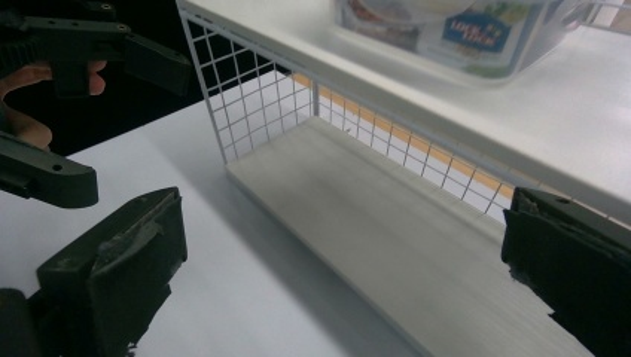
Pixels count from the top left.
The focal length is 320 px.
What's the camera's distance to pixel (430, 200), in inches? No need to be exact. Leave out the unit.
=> 14
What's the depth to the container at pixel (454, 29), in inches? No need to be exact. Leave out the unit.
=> 5
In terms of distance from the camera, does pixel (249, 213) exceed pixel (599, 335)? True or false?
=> true
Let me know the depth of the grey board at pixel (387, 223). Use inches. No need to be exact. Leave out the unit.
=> 13
